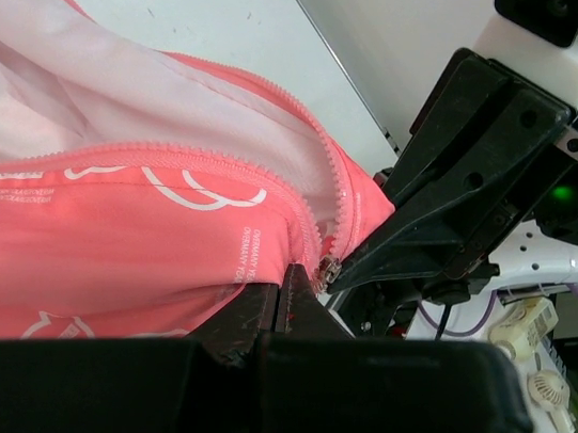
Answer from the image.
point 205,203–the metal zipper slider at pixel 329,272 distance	3in
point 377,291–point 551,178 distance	14in
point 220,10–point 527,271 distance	18in
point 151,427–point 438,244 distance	8in
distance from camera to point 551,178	8in
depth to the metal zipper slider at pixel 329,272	7in
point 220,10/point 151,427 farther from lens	point 220,10
